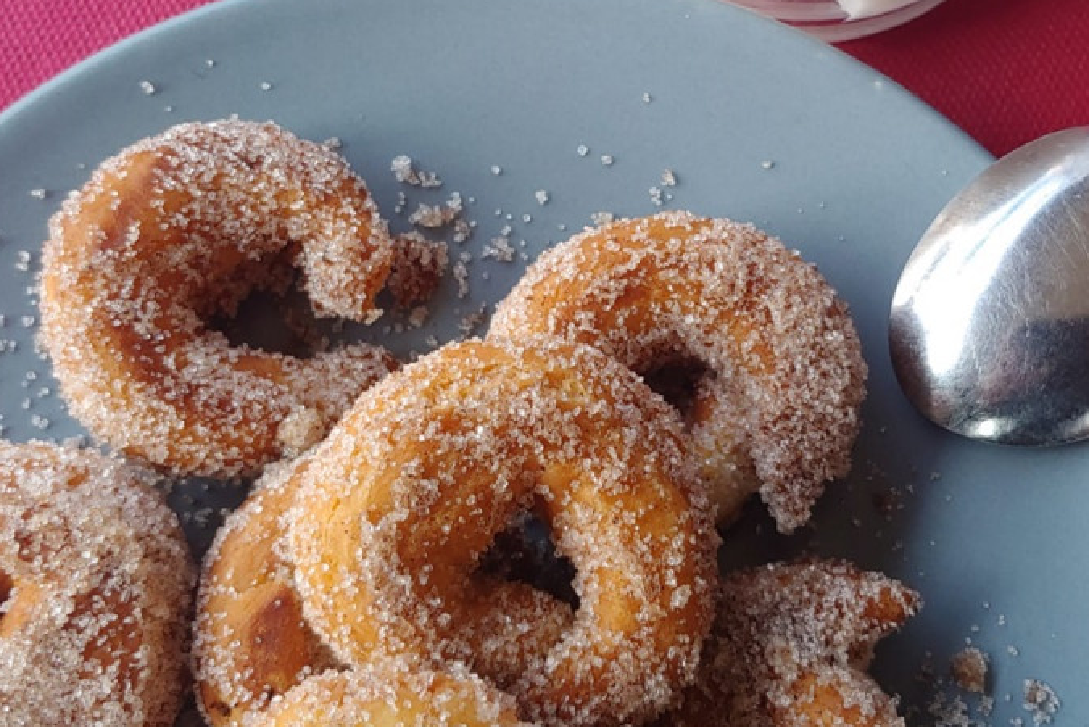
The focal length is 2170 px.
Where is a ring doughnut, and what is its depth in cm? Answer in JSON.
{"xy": [474, 490], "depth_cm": 28.8}
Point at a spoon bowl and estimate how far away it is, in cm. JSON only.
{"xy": [1075, 286], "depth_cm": 32.2}
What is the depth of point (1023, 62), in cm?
35.3
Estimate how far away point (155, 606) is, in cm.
29.8
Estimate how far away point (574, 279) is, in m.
0.310
